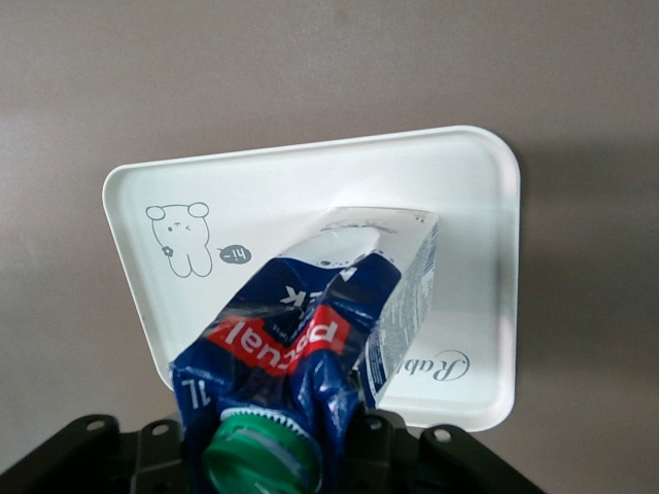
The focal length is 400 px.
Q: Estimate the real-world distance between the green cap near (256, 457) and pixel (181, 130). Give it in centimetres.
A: 24.7 centimetres
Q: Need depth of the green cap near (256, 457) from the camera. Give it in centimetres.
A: 9.5 centimetres
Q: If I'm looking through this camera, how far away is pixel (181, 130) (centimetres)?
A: 28.2 centimetres
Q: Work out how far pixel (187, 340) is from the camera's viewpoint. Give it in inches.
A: 13.8 inches
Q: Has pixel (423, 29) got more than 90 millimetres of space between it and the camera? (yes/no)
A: yes
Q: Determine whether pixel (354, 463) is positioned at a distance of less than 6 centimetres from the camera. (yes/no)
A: no
